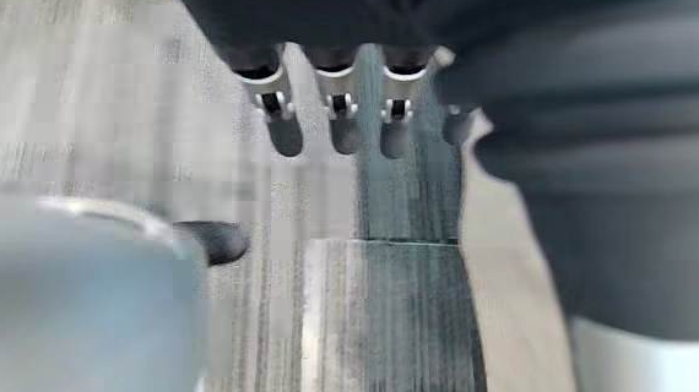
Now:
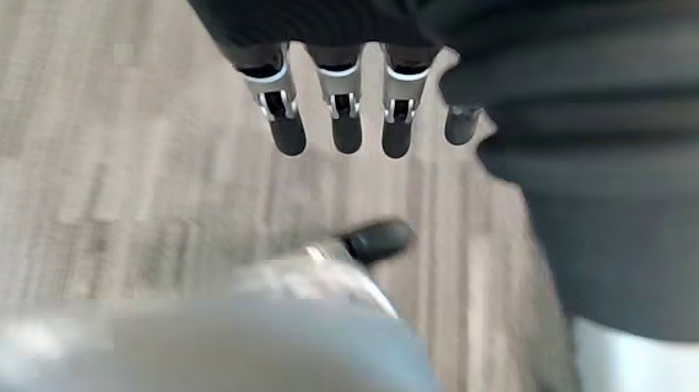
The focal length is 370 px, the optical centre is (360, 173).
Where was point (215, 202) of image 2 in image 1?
out of view
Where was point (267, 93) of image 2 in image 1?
on the gripper
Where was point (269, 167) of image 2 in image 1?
[72, 159]
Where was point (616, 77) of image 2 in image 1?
on the gripper
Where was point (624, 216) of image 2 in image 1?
on the gripper
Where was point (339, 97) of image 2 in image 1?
on the gripper
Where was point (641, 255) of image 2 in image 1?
on the gripper
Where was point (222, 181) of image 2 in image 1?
[6, 176]
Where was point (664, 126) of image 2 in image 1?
on the gripper
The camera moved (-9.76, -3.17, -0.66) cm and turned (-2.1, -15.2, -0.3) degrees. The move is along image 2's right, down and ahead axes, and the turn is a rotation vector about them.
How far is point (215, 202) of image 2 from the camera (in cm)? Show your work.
In image 1: out of view, so can't triangulate
Estimated depth ≈ 58.2 cm
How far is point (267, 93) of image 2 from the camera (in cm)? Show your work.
In image 1: it moves with the camera, so can't triangulate
Estimated depth ≈ 13.7 cm
